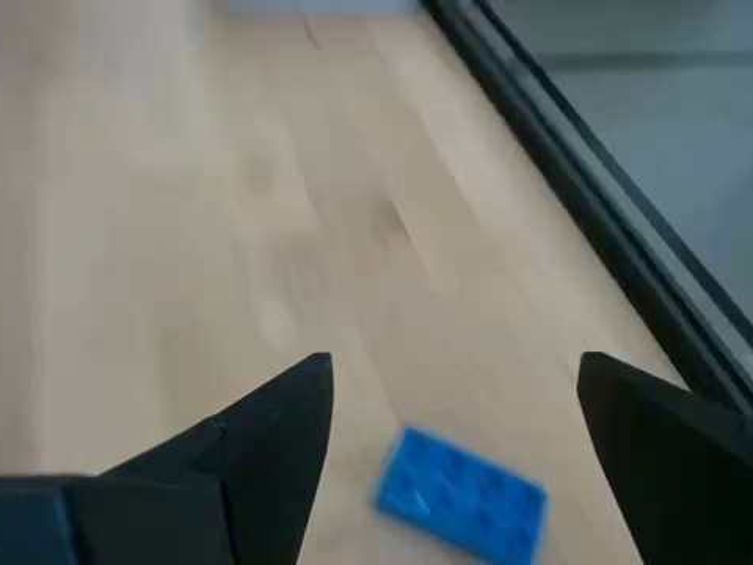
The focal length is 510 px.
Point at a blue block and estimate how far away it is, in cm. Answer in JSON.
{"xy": [463, 495], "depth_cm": 19.5}
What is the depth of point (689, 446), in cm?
7.0
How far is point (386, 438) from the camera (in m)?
0.223
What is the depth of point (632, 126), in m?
1.987
